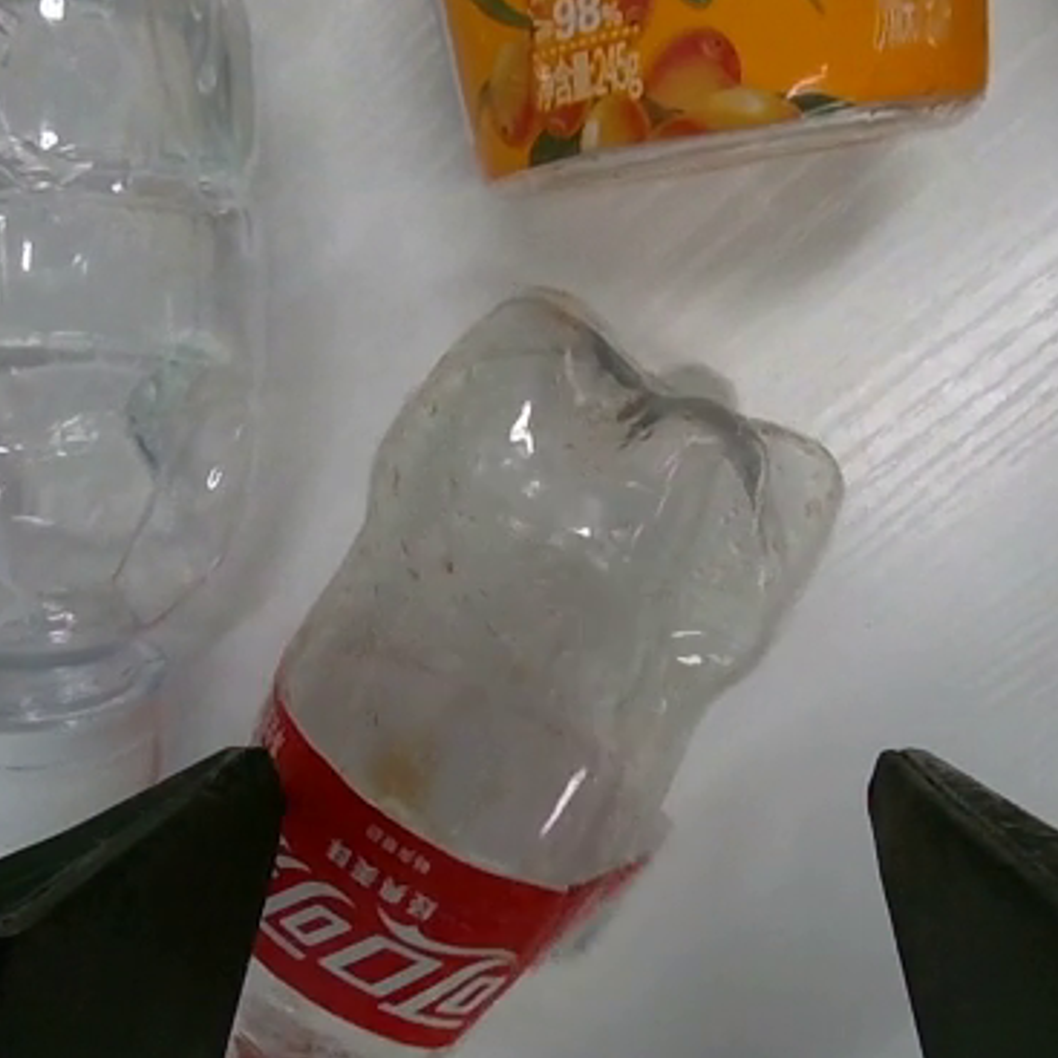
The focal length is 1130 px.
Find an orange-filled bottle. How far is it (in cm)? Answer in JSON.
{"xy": [612, 56], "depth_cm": 11.4}
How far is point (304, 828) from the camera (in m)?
0.149
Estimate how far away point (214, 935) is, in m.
0.128
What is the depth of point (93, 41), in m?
0.129
